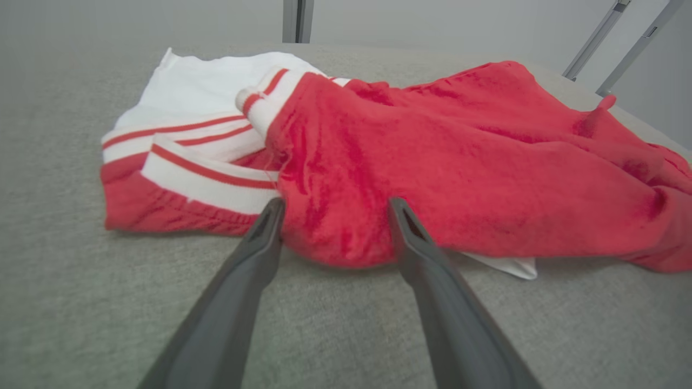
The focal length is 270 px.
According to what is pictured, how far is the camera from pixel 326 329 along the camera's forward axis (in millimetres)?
98

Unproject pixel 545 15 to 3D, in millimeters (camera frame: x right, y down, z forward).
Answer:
(592, -507, 758)

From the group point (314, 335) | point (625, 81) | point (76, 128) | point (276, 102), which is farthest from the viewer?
point (625, 81)

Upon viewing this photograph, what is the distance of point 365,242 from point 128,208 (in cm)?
9.3

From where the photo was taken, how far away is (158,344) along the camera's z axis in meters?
0.08

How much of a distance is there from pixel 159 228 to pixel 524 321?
15.9cm

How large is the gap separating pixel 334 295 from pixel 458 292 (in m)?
0.06

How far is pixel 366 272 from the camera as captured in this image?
116mm

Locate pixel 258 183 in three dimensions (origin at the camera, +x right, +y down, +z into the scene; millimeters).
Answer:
(-37, -1, 113)

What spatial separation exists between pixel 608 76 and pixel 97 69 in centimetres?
122.7

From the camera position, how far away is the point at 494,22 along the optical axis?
730 mm

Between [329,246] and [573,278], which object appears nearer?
[329,246]

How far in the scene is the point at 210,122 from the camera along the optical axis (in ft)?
0.46

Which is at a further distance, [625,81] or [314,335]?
[625,81]

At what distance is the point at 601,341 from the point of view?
0.12 meters

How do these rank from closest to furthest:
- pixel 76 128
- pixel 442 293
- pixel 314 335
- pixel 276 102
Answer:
pixel 442 293 → pixel 314 335 → pixel 276 102 → pixel 76 128

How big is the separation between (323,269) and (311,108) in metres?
0.07

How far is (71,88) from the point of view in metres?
0.17

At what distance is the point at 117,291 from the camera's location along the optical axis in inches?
3.59

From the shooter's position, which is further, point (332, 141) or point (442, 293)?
point (332, 141)

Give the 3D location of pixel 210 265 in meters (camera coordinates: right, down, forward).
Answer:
(-0.053, 0.031, 0.104)

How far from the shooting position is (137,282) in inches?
3.71

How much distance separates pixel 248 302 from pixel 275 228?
2.5cm
